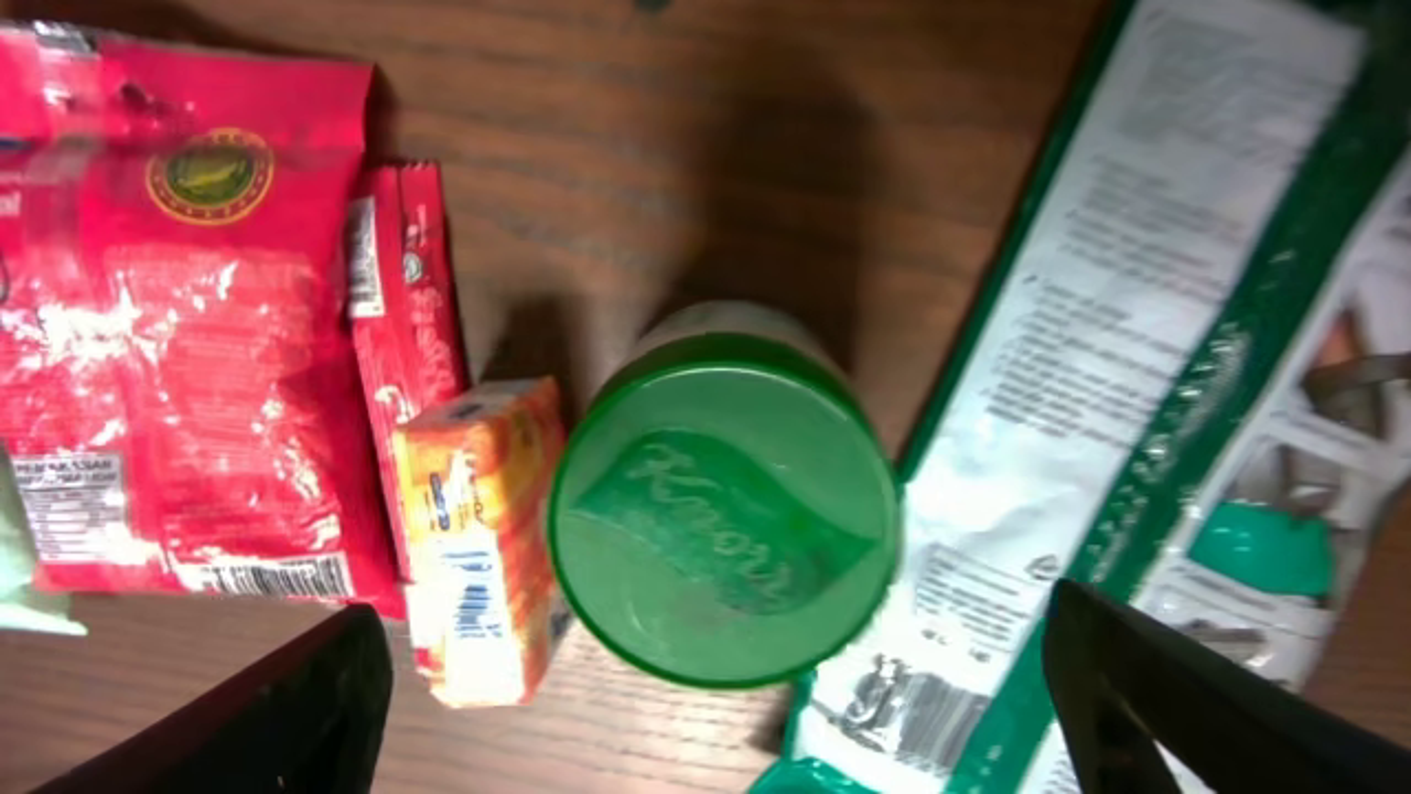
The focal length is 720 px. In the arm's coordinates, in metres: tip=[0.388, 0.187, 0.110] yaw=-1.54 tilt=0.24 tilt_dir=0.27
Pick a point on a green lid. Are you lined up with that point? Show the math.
Green lid: at (724, 521)
Going straight down, the gripper lands at: (710, 547)
Gap right in the picture ≈ 0.002 m
Gap up in the picture ≈ 0.005 m
Picture right, in the arm's axes = (cos(yaw), sin(yaw)) = (cos(-1.54), sin(-1.54)) = (0.031, -1.000)
Picture up, in the arm's axes = (-sin(yaw), cos(yaw)) = (1.000, 0.031)
Move = gap right × picture right + gap up × picture up = 0.002 × (0.031, -1.000) + 0.005 × (1.000, 0.031) = (0.005, -0.002) m
Target = tip + move = (0.388, 0.187) + (0.005, -0.002) = (0.393, 0.185) m
Length of the move = √(0.005² + (-0.002)²) = 0.005 m
Lined up (within 0.02 m)? 0.005 < 0.02, so yes
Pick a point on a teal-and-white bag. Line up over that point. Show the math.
Teal-and-white bag: at (1145, 420)
Going straight down, the gripper lands at: (710, 547)
Gap right in the picture ≈ 0.113 m
Gap up in the picture ≈ 0.010 m
Picture right, in the arm's axes = (cos(yaw), sin(yaw)) = (cos(-1.54), sin(-1.54)) = (0.031, -1.000)
Picture up, in the arm's axes = (-sin(yaw), cos(yaw)) = (1.000, 0.031)
Move = gap right × picture right + gap up × picture up = 0.113 × (0.031, -1.000) + 0.010 × (1.000, 0.031) = (0.014, -0.113) m
Target = tip + move = (0.388, 0.187) + (0.014, -0.113) = (0.402, 0.074) m
Length of the move = √(0.014² + (-0.113)²) = 0.114 m
Already lined up (within 0.02 m)? 0.114 ≥ 0.02, so no
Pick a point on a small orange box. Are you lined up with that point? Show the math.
Small orange box: at (475, 534)
Going straight down, the gripper lands at: (710, 547)
Gap right in the picture ≈ -0.056 m
Gap up in the picture ≈ -0.013 m
Picture right, in the arm's axes = (cos(yaw), sin(yaw)) = (cos(-1.54), sin(-1.54)) = (0.031, -1.000)
Picture up, in the arm's axes = (-sin(yaw), cos(yaw)) = (1.000, 0.031)
Move = gap right × picture right + gap up × picture up = -0.056 × (0.031, -1.000) + (-0.013) × (1.000, 0.031) = (-0.015, 0.056) m
Target = tip + move = (0.388, 0.187) + (-0.015, 0.056) = (0.373, 0.243) m
Length of the move = √((-0.015)² + 0.056²) = 0.058 m
Lined up (within 0.02 m)? 0.058 ≥ 0.02, so no
